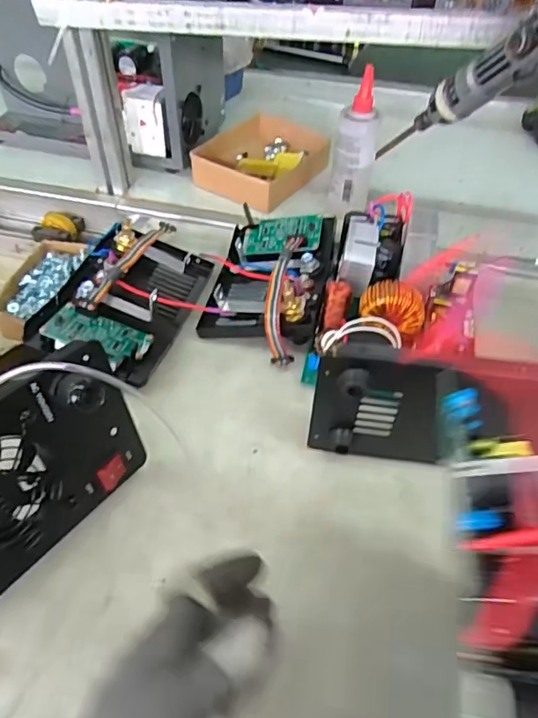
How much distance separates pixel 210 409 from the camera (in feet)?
1.613

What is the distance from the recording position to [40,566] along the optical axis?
378 millimetres

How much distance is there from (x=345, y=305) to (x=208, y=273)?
18.0cm

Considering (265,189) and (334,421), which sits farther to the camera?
(265,189)

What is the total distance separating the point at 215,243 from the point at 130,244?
0.383 ft

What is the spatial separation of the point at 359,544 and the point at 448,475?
0.642 feet

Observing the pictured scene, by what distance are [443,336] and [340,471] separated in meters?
0.201

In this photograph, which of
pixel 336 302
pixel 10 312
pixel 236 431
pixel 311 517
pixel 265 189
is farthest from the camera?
pixel 265 189

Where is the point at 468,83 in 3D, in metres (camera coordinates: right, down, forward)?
(0.186, -0.257, 0.488)

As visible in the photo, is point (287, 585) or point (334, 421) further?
point (334, 421)

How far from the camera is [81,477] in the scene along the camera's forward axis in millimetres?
395

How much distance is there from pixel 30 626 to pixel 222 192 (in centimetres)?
55.6

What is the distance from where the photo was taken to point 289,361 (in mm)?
522

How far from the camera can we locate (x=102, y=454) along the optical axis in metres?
0.410

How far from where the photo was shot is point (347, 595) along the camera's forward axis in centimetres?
37.0

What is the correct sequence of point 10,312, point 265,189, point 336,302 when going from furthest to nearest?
point 265,189 > point 10,312 > point 336,302

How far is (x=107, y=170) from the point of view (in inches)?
27.51

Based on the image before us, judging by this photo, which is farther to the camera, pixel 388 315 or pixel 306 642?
pixel 388 315

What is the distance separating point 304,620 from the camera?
359 mm

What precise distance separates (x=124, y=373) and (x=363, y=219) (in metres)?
0.321

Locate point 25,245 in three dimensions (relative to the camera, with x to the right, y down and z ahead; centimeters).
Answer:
(-34.8, -16.3, 75.1)

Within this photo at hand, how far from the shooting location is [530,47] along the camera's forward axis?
0.423 metres

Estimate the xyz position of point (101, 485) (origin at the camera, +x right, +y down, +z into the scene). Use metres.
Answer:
(-0.131, 0.099, 0.408)
